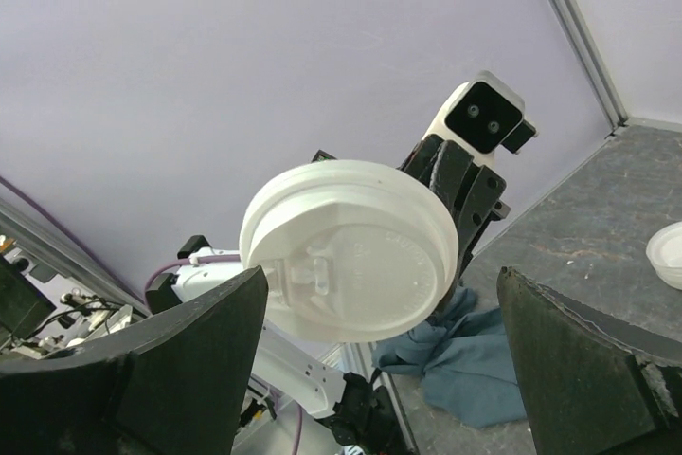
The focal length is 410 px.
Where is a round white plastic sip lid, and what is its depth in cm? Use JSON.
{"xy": [349, 232], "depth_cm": 14.7}
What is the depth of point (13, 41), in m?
0.62
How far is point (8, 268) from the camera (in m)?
0.60
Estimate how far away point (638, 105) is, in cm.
83.6
